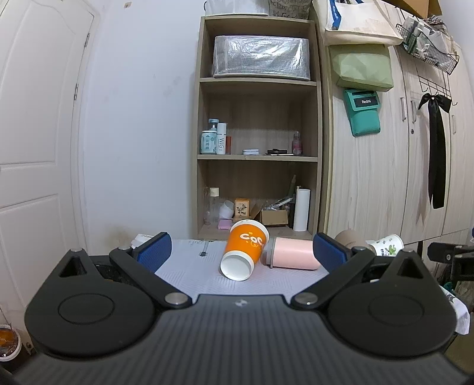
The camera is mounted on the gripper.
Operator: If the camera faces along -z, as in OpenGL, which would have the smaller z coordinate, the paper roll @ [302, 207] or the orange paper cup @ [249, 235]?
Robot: the paper roll
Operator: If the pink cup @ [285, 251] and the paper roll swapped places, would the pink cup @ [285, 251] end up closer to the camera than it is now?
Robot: no
